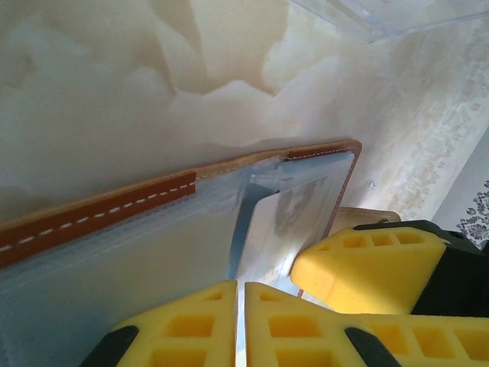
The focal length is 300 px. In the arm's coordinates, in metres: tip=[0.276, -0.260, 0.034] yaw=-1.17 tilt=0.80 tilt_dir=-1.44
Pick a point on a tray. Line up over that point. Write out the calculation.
Tray: pixel (382, 15)
Going straight down, the gripper lands at: (226, 282)
Offset right in the image ≈ 0.083 m
Offset up in the image ≈ 0.068 m
Image right, in the arm's axes = (cos(yaw), sin(yaw)) = (cos(-1.17), sin(-1.17)) = (0.390, -0.921)
Image up, in the arm's axes = (-sin(yaw), cos(yaw)) = (0.921, 0.390)
Move = offset right × image right + offset up × image up = 0.083 × (0.390, -0.921) + 0.068 × (0.921, 0.390) = (0.095, -0.050) m
Goal = tip + move = (0.276, -0.260) + (0.095, -0.050) = (0.371, -0.310) m
Distance to move = √(0.095² + (-0.050)²) = 0.107 m
Lined up before moving (within 0.02 m)? 0.107 ≥ 0.02, so no
